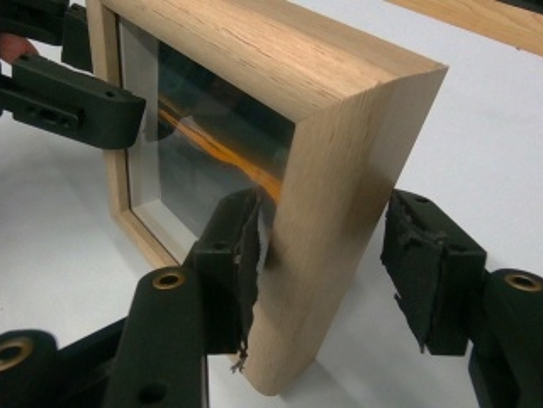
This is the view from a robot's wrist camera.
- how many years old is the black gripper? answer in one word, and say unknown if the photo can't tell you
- unknown
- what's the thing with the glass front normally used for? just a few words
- displaying a picture or photo
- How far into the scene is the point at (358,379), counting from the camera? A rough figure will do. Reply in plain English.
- 14 cm or so.
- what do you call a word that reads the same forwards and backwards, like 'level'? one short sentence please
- a word like that is called a palindrome.
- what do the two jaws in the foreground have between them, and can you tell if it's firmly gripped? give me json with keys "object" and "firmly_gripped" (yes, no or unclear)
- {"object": "picture frame", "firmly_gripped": "unclear"}
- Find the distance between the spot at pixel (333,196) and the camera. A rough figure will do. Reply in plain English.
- Looks like 7 cm.
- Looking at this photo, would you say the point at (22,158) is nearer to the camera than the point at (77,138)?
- No.
